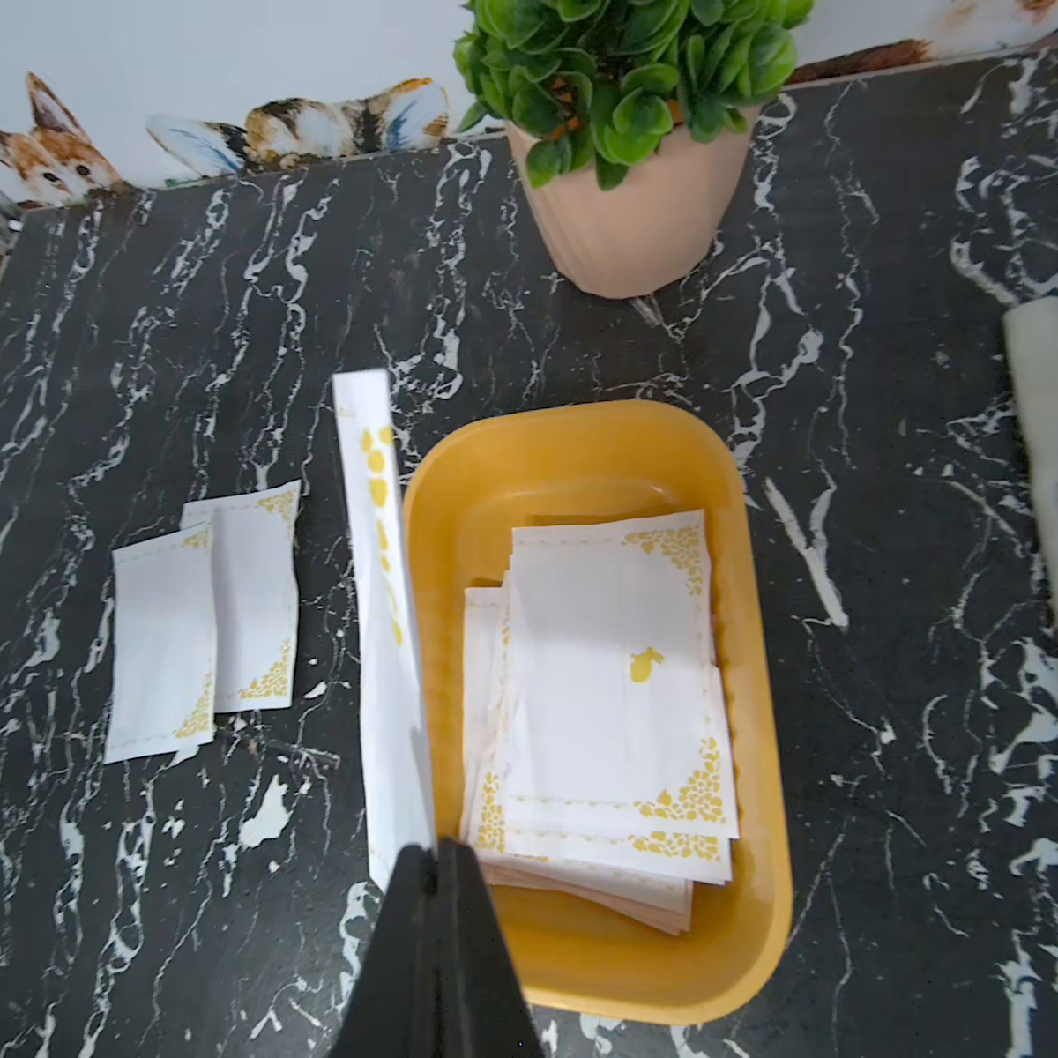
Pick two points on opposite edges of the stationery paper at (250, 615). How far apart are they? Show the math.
Physical span ~ 14.4 cm
Edges: (240, 495), (258, 708)
Span in pixels = sqrt((258 - 240)**2 + (708 - 495)**2) = 214 px
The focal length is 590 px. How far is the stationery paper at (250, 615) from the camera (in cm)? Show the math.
Depth = focal length * physical span / span in pixels = 590 * 14.4 / 214 = 39.7 cm
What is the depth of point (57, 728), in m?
0.427
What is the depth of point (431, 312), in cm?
43.1
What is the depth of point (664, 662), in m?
0.291
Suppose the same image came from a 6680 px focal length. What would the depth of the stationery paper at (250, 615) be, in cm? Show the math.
Depth = focal length * physical span / span in pixels = 6680 * 14.4 / 214 = 449.5 cm
